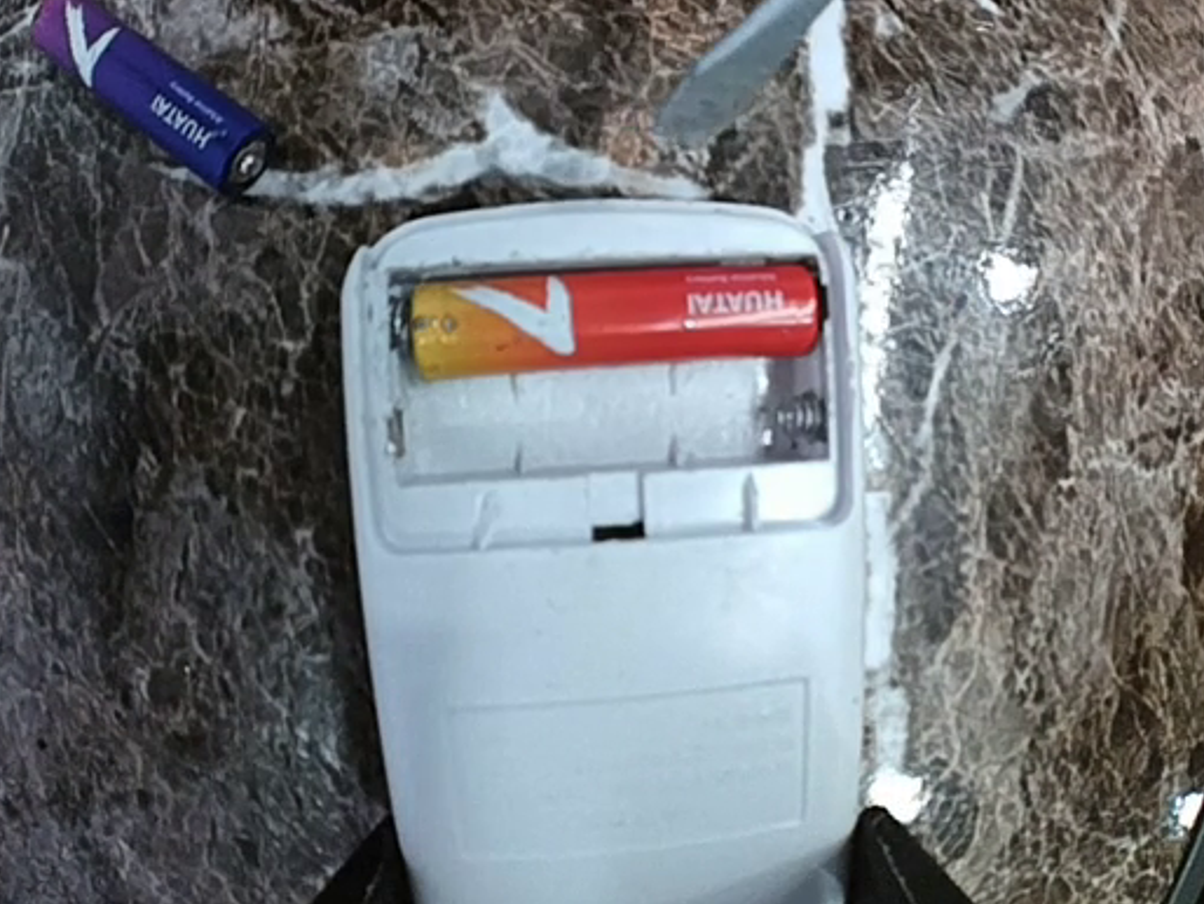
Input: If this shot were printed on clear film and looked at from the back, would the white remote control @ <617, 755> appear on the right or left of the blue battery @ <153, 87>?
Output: left
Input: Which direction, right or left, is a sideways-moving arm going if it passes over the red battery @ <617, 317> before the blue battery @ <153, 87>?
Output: left
